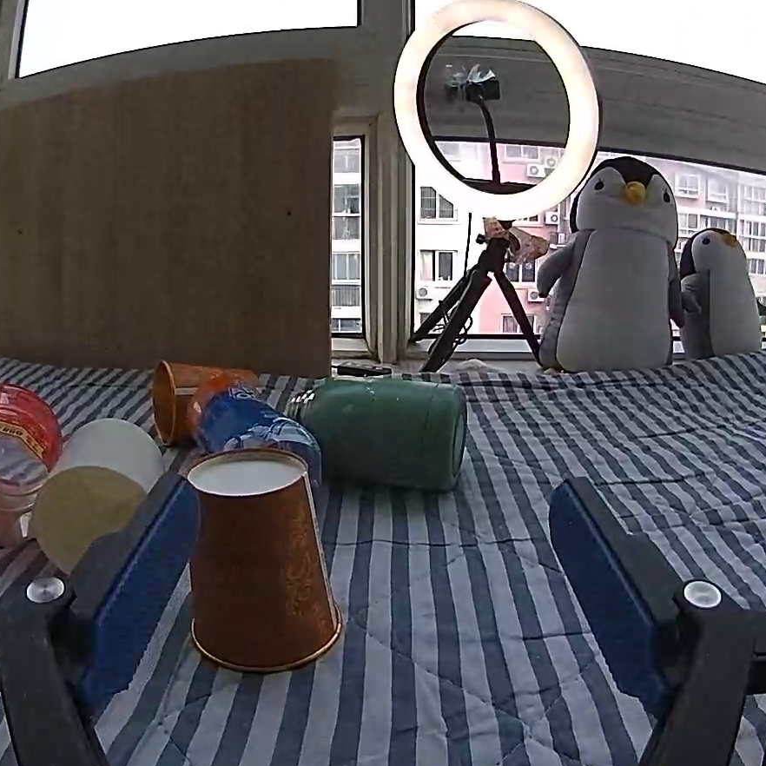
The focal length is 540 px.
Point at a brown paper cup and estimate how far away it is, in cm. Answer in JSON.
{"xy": [262, 571], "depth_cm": 20.0}
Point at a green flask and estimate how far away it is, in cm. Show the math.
Position in the image: (389, 435)
Edge pixels: (375, 485), (378, 375)
Apparent span = sqrt((378 - 375)**2 + (485 - 375)**2) = 110 px
Actual span ~ 7.8 cm
Distance = focal length * actual span / apparent span = 540 * 7.8 / 110 = 38.3 cm
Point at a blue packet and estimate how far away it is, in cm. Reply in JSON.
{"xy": [254, 426], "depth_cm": 33.0}
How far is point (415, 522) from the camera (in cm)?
32.9
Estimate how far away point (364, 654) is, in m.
0.21
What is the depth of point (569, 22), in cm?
65.8
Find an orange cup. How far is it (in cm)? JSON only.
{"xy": [184, 398], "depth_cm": 41.3}
